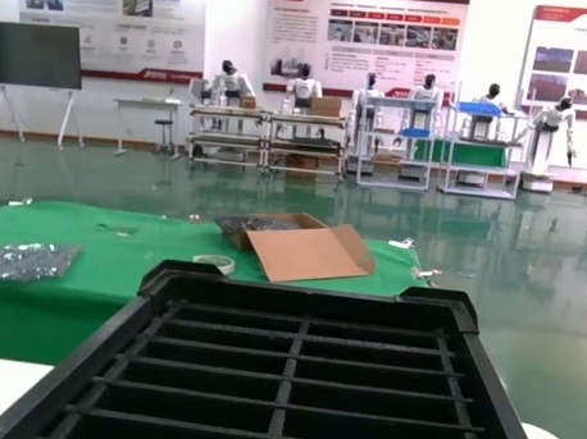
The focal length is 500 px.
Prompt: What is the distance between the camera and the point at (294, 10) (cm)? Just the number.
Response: 631.4

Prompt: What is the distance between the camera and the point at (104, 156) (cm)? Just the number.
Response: 619.2

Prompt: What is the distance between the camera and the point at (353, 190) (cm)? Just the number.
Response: 563.7

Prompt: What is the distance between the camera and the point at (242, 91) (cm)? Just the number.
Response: 614.2

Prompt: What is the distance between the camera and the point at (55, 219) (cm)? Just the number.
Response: 121.5

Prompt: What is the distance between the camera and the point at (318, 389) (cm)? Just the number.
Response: 39.4

